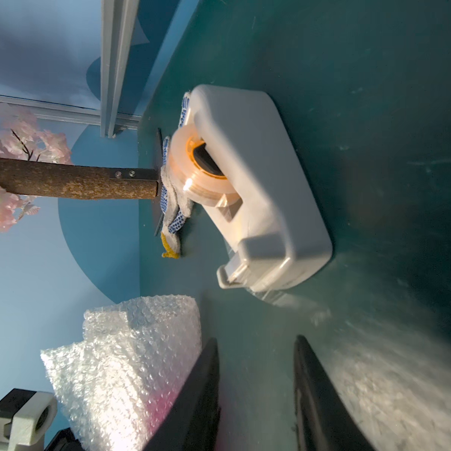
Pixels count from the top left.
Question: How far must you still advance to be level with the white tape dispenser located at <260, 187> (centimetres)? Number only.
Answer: 5.3

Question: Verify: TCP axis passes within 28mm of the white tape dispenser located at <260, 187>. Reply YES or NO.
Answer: NO.

